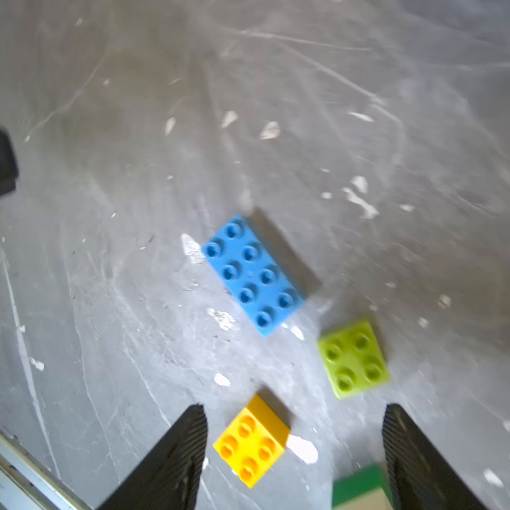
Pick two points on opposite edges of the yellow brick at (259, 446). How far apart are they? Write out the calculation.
Physical size ≈ 3.2 cm
Edge pixels: (232, 422), (275, 461)
Size in the image = √((275 - 232)² + (461 - 422)²) = 58 px
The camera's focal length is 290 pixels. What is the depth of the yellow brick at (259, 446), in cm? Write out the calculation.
Distance = focal length × physical size / size in the image = 290 × 3.2 / 58 = 16.0 cm
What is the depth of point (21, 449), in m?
0.218
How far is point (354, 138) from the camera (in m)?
0.178
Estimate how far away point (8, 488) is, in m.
0.219
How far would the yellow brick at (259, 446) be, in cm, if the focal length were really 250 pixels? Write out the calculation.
Distance = focal length × physical size / size in the image = 250 × 3.2 / 58 = 13.8 cm
